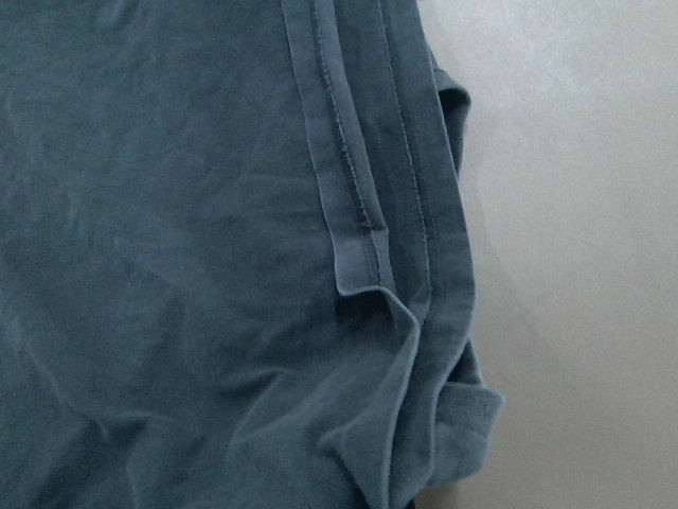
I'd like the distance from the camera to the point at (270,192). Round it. 29cm
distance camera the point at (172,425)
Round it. 26cm
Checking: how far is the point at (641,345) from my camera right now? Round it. 23cm
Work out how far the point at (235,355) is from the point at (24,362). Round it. 12cm
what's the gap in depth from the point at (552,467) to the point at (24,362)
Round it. 5cm
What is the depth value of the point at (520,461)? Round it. 23cm
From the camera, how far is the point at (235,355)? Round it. 26cm
